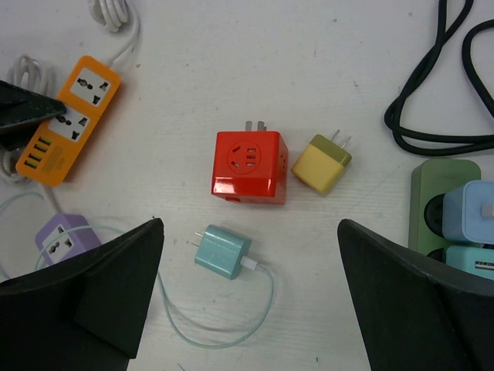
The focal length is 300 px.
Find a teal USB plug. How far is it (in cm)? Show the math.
Location: (221, 251)
Endpoints: (200, 244), (254, 265)
Apparent size = √((254 - 200)² + (265 - 244)²) = 58 px
Actual size ≈ 5.7 cm
Depth = focal length · actual size / apparent size = 300 · 5.7 / 58 = 29.5 cm
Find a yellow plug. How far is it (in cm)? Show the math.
Location: (323, 161)
Endpoints: (308, 146), (344, 172)
Apparent size = √((344 - 308)² + (172 - 146)²) = 44 px
Actual size ≈ 4.1 cm
Depth = focal length · actual size / apparent size = 300 · 4.1 / 44 = 28.0 cm
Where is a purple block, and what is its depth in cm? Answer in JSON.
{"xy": [76, 243], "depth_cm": 33.4}
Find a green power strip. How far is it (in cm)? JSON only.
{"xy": [440, 175], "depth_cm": 25.2}
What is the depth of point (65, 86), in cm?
34.7
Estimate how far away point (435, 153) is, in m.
0.28
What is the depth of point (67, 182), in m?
0.39
